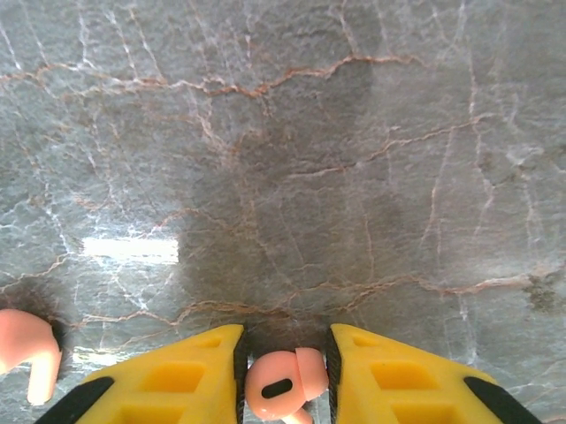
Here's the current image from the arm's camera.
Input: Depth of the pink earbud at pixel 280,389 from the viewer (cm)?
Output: About 8.6 centimeters.
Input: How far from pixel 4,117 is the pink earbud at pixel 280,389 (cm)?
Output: About 8.8 centimeters.
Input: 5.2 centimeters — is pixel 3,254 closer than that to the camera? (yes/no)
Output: No.
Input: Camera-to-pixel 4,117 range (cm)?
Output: About 7.2 centimeters.
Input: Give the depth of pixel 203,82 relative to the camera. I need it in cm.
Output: About 6.8 centimeters.
